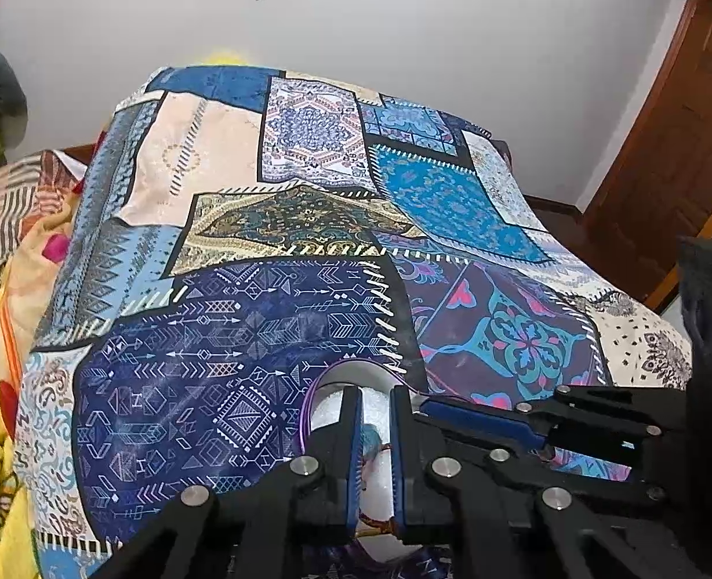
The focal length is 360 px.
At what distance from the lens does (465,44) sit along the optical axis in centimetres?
114.9

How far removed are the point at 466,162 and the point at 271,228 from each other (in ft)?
1.59

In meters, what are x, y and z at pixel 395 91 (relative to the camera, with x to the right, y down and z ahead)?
(0.145, -0.801, 1.274)

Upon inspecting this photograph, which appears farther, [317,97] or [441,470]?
[317,97]

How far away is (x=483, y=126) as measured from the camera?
1461 mm

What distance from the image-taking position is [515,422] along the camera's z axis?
13.1 centimetres

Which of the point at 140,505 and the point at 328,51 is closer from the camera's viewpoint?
the point at 140,505

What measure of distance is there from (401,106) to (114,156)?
0.56m

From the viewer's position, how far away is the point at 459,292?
25.9 cm

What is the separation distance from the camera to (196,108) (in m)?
0.45

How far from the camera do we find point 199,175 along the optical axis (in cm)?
39.9

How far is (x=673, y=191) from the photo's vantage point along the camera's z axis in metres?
1.26

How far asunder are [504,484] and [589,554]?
0.03 m

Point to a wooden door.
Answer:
(698,137)

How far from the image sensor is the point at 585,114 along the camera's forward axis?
1.46 metres

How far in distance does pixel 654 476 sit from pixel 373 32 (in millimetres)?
1423

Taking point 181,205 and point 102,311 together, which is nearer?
point 102,311

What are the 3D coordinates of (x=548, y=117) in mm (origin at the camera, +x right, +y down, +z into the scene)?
(949, -888, 1459)
